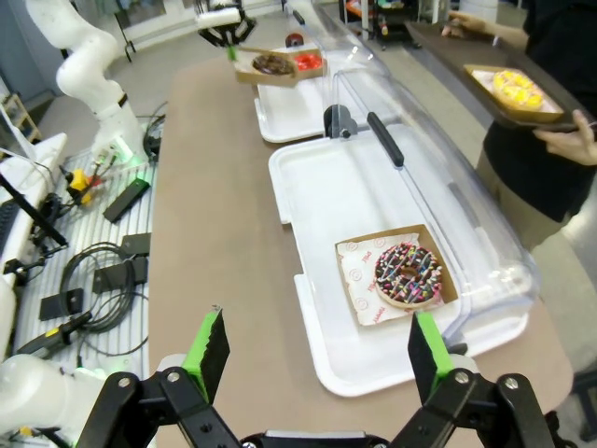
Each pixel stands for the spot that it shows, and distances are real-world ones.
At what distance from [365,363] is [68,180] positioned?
36.51 inches

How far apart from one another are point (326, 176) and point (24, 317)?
84.2 cm

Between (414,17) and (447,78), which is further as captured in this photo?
(414,17)

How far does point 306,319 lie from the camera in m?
0.44

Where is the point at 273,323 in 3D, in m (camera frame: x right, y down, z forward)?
(-0.035, 0.129, 0.461)

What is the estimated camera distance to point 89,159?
39.20 inches

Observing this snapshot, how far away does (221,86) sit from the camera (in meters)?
0.88

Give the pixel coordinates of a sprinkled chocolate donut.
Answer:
[408, 273]

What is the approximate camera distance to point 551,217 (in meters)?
0.57

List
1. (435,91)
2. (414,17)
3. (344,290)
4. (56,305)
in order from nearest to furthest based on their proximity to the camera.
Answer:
(344,290), (56,305), (435,91), (414,17)

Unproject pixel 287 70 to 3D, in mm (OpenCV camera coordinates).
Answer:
(-24, -344, 670)

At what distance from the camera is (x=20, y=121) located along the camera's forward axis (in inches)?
90.90

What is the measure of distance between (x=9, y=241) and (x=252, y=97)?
0.84 metres

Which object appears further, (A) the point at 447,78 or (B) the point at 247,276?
(A) the point at 447,78

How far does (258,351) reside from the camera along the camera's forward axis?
43.9cm

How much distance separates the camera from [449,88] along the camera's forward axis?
7.403ft

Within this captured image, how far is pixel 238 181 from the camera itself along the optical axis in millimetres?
635

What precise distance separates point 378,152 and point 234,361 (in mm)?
452
